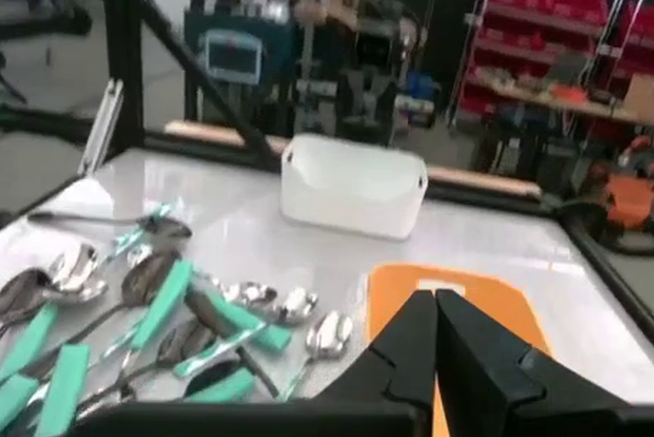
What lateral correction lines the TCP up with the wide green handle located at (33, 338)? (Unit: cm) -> 27.8 centimeters left.
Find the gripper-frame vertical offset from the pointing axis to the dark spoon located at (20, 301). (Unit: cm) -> 13.2 centimeters down.
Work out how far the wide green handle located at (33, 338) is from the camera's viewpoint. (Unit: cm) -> 34.7 centimeters.
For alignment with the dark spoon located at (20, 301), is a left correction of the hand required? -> Yes.
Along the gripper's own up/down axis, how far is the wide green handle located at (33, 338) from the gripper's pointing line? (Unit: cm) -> 14.5 centimeters down.
